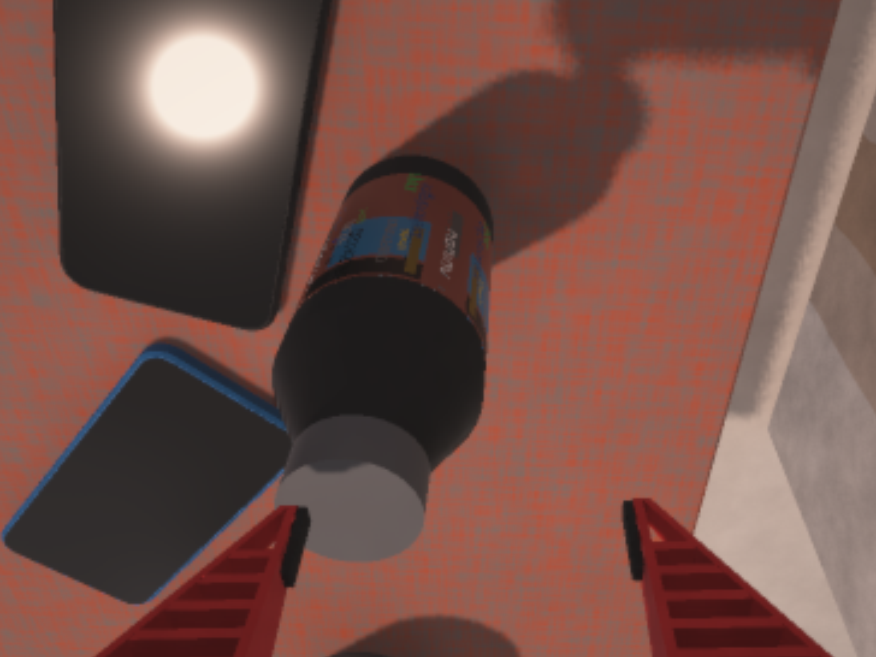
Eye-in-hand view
What distance is the phone at 186,107 from the robot's fingertips (m)? Use a full sentence. Answer: The phone at 186,107 sits 0.159 m from the gripper's fingertips.
Is the phone at 152,477 on the gripper's right or left side? Use a full sentence. Answer: To center on the phone at 152,477, the arm must translate left.
How far laterally do the gripper fingers have to travel to be aligned with the bottle (m)? Use a full sentence. Answer: Centering the tool tip on the bottle calls for a sideways translation of 0.018 m left.
Tell me the sideways distance I'd have to cover to line up with point 663,102. (Unit: m) Use a full sentence. Answer: I need to move sideways to line up with point 663,102, and the move is 0.056 m right.
Tell me how far the end effector's fingertips are from point 518,227. (Unit: m) Use a full sentence. Answer: The distance from the fingertips to point 518,227 is 0.137 m.
